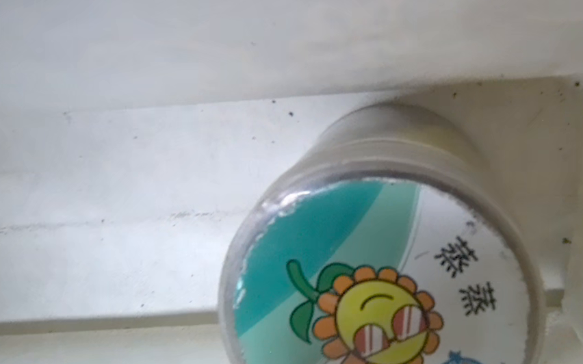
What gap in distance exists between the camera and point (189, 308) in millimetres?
226

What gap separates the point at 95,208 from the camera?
0.233m

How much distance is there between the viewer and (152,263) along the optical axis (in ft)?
0.755

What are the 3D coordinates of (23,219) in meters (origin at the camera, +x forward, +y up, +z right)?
(0.245, -0.018, -0.117)

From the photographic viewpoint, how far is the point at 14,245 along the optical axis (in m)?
0.250

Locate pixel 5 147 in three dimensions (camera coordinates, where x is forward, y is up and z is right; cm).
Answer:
(23.7, 1.2, -11.8)

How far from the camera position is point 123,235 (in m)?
0.232

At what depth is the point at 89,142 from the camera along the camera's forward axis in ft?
0.734

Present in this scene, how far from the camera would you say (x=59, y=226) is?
0.242 meters

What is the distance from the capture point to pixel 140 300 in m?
0.233

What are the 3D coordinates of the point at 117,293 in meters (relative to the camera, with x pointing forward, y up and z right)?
(0.236, -0.050, -0.077)

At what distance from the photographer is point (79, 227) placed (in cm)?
23.8
